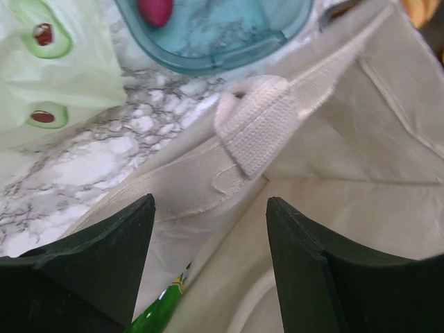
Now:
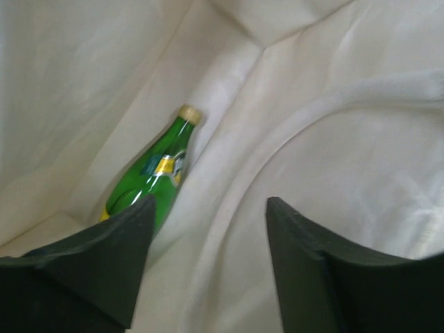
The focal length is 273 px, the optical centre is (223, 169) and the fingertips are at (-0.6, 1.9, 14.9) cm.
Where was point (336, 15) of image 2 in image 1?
[332, 183]
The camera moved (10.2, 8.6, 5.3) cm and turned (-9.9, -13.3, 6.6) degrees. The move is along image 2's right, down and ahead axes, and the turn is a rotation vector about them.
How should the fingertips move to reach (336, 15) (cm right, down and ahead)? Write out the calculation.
Match in image 1: (332, 183)
Lens distortion: small
Corrected for the turn = (332, 183) rotated by (9.9, 13.3, -6.6) degrees = (415, 116)
Parallax in y = 116 - 15 = 101 px
Pixels from centre = 116 - 169 = -53 px
Depth = (focal length * move down - pixels from centre * move ahead) / parallax = (273 * 8.6 - (-53) * 5.3) / 101 = (2347.8 - (-280.9)) / 101 = 2628.7 / 101 = 26.0 cm
Right of the camera ~ 10.9 cm
Down from the camera ~ -14.9 cm
Offset = (right, down, depth) - fingertips = (10.9, -14.9, 26.0) - (-0.6, 1.9, 14.9) = (11.5, -16.8, 11.1) cm
Between the fingers? no
